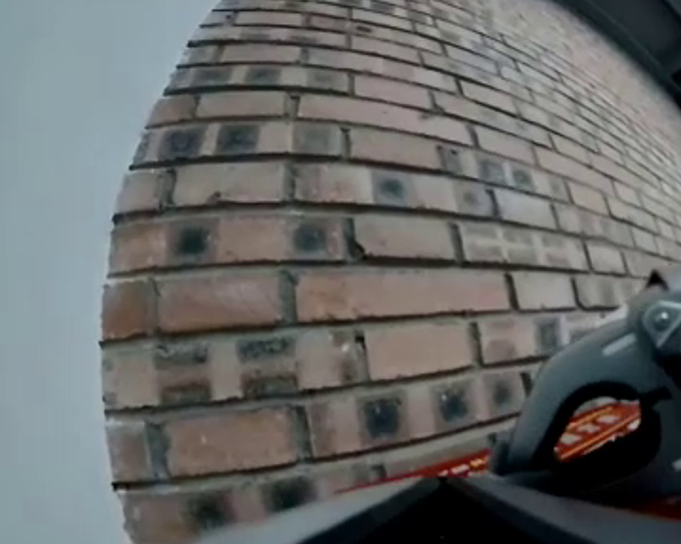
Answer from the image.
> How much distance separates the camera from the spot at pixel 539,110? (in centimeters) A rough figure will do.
~46 centimeters
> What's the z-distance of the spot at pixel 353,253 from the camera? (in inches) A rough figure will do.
~11 inches
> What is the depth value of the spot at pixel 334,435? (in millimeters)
~224 millimeters
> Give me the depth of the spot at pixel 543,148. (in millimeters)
~412 millimeters
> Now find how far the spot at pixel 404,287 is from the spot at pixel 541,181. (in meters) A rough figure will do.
~0.31 meters
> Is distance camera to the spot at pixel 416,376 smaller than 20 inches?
yep
